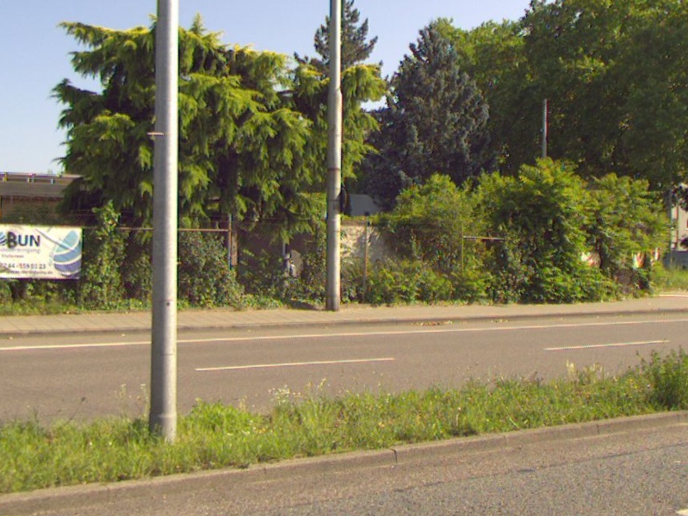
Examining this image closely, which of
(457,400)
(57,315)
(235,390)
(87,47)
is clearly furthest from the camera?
(87,47)

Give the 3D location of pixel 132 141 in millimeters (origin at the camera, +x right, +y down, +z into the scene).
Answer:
(-4402, -2322, 17296)

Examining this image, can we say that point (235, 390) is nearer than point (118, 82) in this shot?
Yes

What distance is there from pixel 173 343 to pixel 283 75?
848 cm

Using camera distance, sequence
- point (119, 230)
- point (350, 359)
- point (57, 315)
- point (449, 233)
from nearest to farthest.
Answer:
point (350, 359), point (57, 315), point (119, 230), point (449, 233)

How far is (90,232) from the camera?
1714 cm

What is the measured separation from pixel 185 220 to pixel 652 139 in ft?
119

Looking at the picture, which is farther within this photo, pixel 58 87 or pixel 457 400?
pixel 58 87

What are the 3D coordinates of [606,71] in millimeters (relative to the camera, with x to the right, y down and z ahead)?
(17393, -11973, 57582)

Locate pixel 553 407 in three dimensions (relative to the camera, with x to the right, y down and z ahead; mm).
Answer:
(1733, 1198, 7228)

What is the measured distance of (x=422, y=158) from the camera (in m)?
49.2

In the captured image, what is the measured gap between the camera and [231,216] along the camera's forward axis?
66.7ft

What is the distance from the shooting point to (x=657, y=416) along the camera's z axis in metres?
7.41

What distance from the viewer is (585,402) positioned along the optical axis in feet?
24.4

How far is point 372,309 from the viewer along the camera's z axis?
19766 mm

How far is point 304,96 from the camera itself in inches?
809

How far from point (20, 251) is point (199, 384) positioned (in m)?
9.11

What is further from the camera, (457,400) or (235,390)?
(235,390)

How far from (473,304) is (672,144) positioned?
30.4 meters

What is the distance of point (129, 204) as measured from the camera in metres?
21.4

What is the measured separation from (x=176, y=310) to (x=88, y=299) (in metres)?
1.83

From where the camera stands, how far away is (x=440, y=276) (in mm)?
24450

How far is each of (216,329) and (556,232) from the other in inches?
485
